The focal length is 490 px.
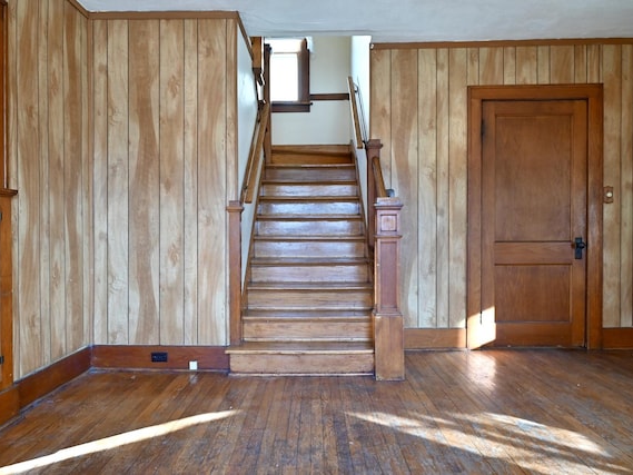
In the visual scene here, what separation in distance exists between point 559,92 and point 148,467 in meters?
4.12

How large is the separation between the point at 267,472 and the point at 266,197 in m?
3.08

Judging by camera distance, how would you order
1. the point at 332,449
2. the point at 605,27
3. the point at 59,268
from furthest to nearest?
1. the point at 605,27
2. the point at 59,268
3. the point at 332,449

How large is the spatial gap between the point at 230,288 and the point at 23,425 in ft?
4.86

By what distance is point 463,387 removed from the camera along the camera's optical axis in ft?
10.4

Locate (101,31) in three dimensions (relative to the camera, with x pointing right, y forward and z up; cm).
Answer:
(-156, 352, 149)

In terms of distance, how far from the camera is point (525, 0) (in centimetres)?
340

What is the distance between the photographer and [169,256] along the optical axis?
3551 millimetres

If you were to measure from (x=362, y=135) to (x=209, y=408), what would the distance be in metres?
3.23

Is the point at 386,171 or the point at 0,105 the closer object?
the point at 0,105

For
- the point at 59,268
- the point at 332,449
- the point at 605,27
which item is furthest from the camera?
the point at 605,27

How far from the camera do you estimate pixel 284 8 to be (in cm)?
346

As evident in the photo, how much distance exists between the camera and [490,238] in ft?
13.8

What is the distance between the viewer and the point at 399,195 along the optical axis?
13.7ft

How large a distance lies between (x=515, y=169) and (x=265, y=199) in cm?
226

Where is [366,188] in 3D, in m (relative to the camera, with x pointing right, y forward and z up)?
(0.44, 4.40, 0.44)

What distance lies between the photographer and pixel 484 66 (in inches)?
165

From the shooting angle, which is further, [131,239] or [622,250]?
[622,250]

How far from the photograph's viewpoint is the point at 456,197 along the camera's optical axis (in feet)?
13.7

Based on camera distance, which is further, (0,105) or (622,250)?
(622,250)

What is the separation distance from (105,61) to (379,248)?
240 centimetres

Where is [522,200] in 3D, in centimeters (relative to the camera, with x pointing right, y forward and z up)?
(174, 423, 31)

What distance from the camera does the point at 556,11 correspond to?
3594 mm
